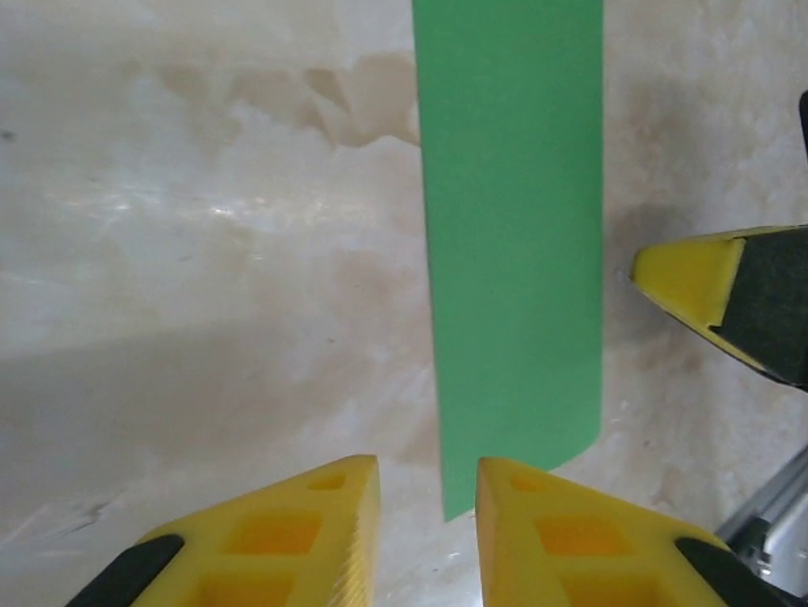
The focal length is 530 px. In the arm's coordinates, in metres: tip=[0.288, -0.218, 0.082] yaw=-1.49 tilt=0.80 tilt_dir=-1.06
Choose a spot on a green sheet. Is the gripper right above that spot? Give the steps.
Green sheet: at (506, 31)
Where the gripper would land: (256, 385)
Gap right in the picture: about 0.093 m
Gap up in the picture: about 0.109 m
Picture right, in the arm's axes = (cos(yaw), sin(yaw)) = (cos(-1.49), sin(-1.49)) = (0.081, -0.997)
Picture up, in the arm's axes = (-sin(yaw), cos(yaw)) = (0.997, 0.081)
Move = gap right * picture right + gap up * picture up = 0.093 * (0.081, -0.997) + 0.109 * (0.997, 0.081) = (0.116, -0.084) m
Target = tip + move = (0.288, -0.218) + (0.116, -0.084) = (0.404, -0.302) m
Distance to move = sqrt(0.116^2 + (-0.084)^2) = 0.143 m
Lined up (within 0.02 m)? 0.143 >= 0.02, so no
